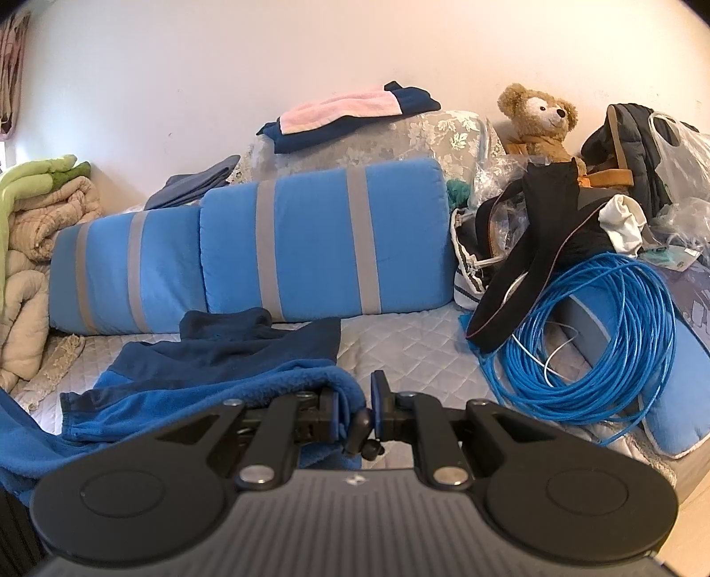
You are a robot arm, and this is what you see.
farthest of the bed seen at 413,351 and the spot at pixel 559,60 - The spot at pixel 559,60.
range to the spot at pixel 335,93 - 82 cm.
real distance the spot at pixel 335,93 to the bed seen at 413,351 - 75 cm.
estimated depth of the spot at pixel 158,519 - 4 cm.
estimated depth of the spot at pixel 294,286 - 71 cm.
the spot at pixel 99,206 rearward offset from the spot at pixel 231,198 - 22 cm.
